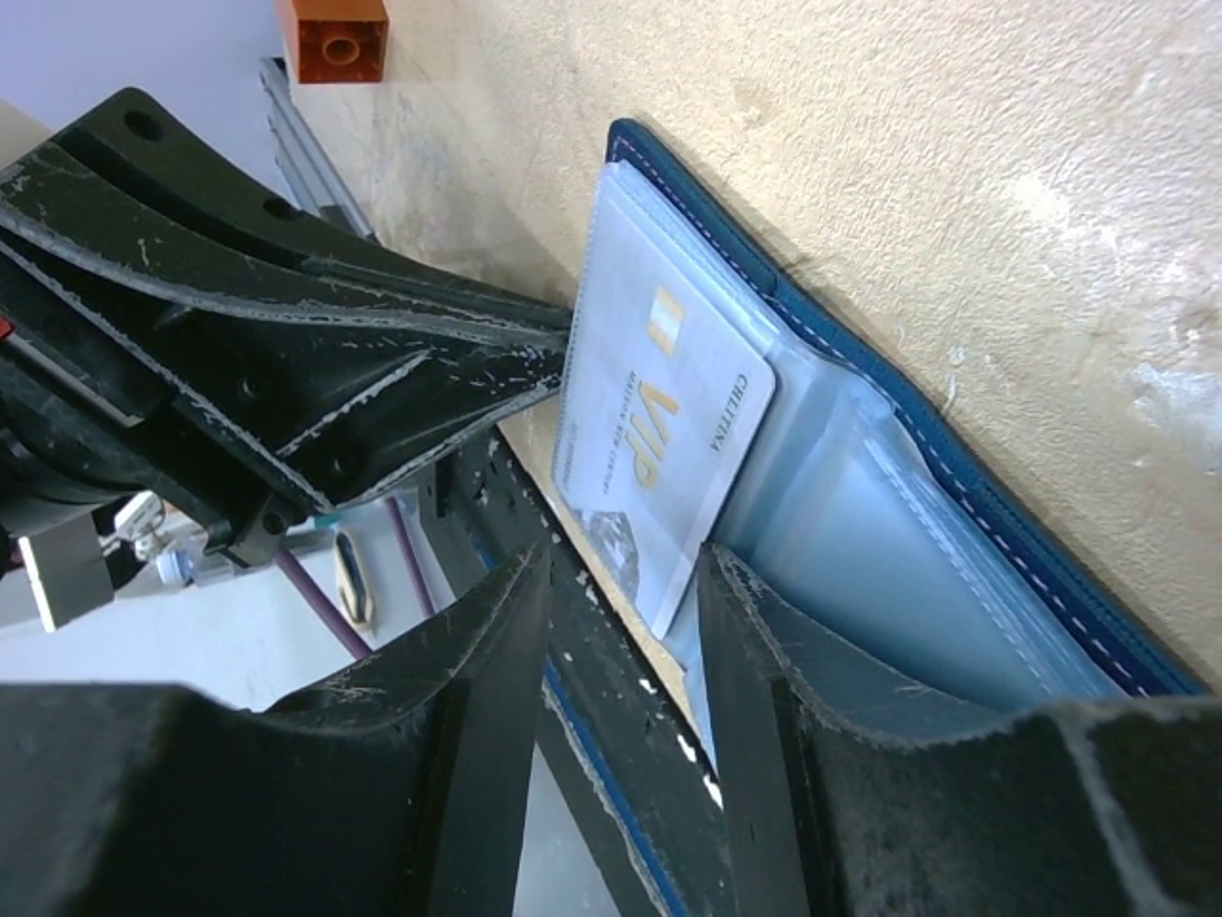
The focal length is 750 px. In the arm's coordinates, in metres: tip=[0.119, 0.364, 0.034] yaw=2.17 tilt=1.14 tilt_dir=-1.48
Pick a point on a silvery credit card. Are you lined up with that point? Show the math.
Silvery credit card: pixel (669, 390)
Where the gripper would land if lowered straight down: (674, 545)
Offset right in the image ≈ 0.000 m
Offset up in the image ≈ 0.034 m
Image right, in the arm's axes = (cos(yaw), sin(yaw)) = (cos(2.17), sin(2.17)) = (-0.564, 0.826)
Image up, in the arm's axes = (-sin(yaw), cos(yaw)) = (-0.826, -0.564)
Move = offset right × image right + offset up × image up = 0.000 × (-0.564, 0.826) + 0.034 × (-0.826, -0.564) = (-0.028, -0.019) m
Target = tip + move = (0.119, 0.364) + (-0.028, -0.019) = (0.091, 0.345) m
Distance to move = √((-0.028)² + (-0.019)²) = 0.034 m
Lined up (within 0.02 m)? 0.034 ≥ 0.02, so no
